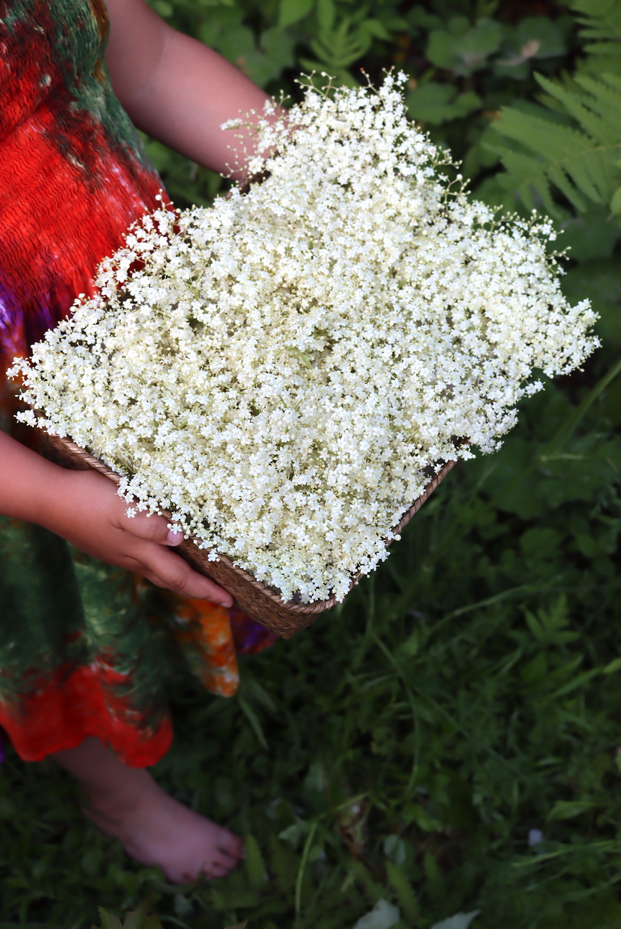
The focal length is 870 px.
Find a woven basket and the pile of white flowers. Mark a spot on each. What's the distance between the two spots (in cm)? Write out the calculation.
Woven basket: at (225, 569), depth ≈ 55.4 cm
Pile of white flowers: at (310, 345), depth ≈ 57.1 cm
Offset in the image plane ≈ 15.6 cm
Depth offset = 57.1 - 55.4 = 1.7 cm
Straight-line distance = √(offset in the image plane² + depth offset²) = √(15.6² + 1.7²) = 15.7 cm
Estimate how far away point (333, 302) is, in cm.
58.3
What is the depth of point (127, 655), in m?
0.752
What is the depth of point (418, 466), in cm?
57.8
